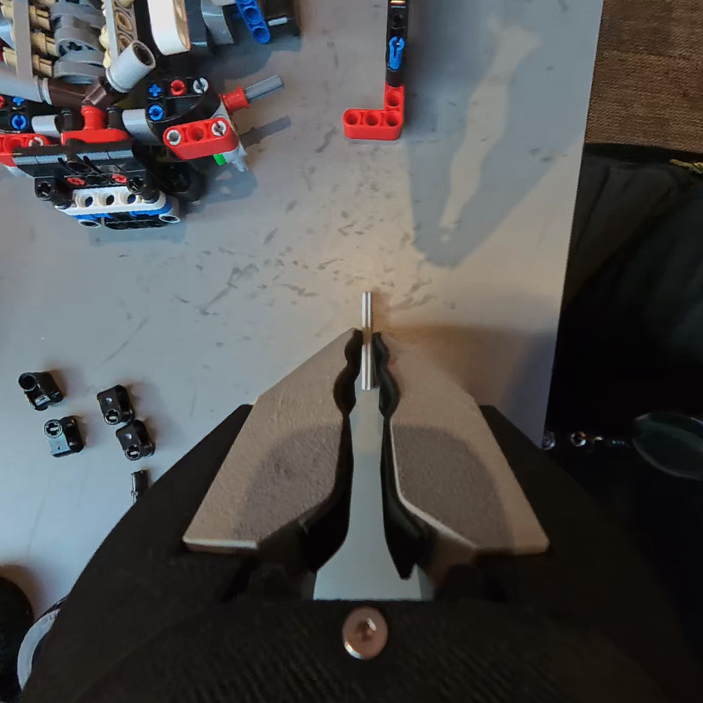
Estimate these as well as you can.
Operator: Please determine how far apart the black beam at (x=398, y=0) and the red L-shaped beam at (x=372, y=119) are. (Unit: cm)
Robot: 4.0 cm
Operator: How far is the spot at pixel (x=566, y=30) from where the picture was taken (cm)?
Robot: 15.9 cm
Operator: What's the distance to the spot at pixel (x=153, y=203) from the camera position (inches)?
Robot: 5.7 in
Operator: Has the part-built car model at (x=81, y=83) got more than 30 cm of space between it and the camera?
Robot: no
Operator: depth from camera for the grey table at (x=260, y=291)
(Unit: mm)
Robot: 160 mm
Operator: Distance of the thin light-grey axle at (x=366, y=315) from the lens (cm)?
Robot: 15.3 cm
